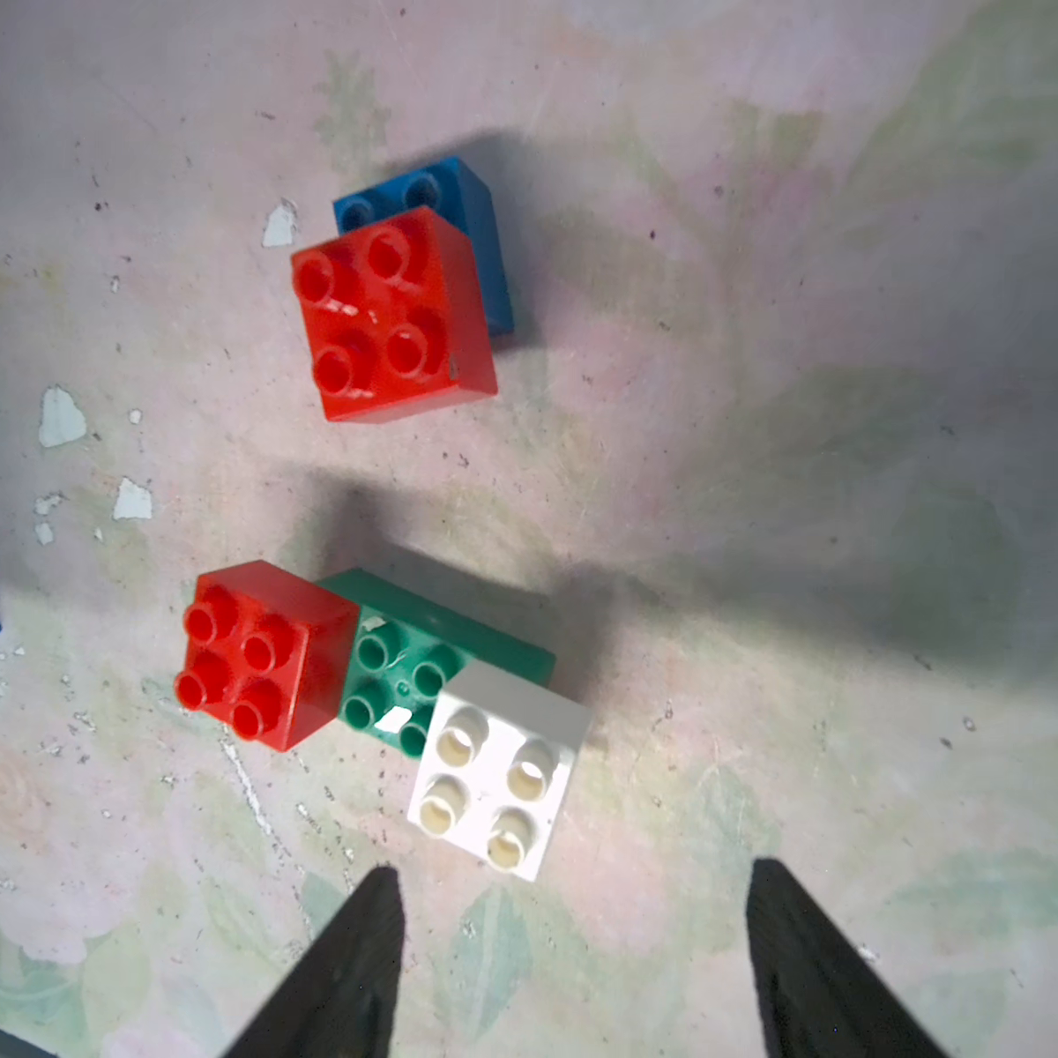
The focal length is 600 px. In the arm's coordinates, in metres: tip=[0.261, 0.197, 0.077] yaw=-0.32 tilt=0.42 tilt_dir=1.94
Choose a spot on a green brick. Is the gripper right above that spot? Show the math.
Green brick: pixel (414, 641)
Going straight down, the gripper lands at: (629, 711)
Gap right in the picture ≈ -0.052 m
Gap up in the picture ≈ 0.019 m
Picture right, in the arm's axes = (cos(yaw), sin(yaw)) = (cos(-0.32), sin(-0.32)) = (0.949, -0.315)
Picture up, in the arm's axes = (-sin(yaw), cos(yaw)) = (0.315, 0.949)
Move = gap right × picture right + gap up × picture up = -0.052 × (0.949, -0.315) + 0.019 × (0.315, 0.949) = (-0.043, 0.034) m
New position = tip + move = (0.261, 0.197) + (-0.043, 0.034) = (0.218, 0.231) m
Length of the move = √((-0.043)² + 0.034²) = 0.055 m
Lined up (within 0.02 m)? 0.055 ≥ 0.02, so no
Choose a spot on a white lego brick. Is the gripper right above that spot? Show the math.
White lego brick: pixel (509, 733)
Going straight down, the gripper lands at: (629, 711)
Gap right in the picture ≈ -0.020 m
Gap up in the picture ≈ 0.008 m, after correcting for the viewing angle (in raw pixels, the point is below the landing spot)
Picture right, in the arm's axes = (cos(yaw), sin(yaw)) = (cos(-0.32), sin(-0.32)) = (0.949, -0.315)
Picture up, in the arm's axes = (-sin(yaw), cos(yaw)) = (0.315, 0.949)
Move = gap right × picture right + gap up × picture up = -0.020 × (0.949, -0.315) + 0.008 × (0.315, 0.949) = (-0.016, 0.014) m
New position = tip + move = (0.261, 0.197) + (-0.016, 0.014) = (0.245, 0.211) m
Length of the move = √((-0.016)² + 0.014²) = 0.021 m
Lined up (within 0.02 m)? 0.021 ≥ 0.02, so no
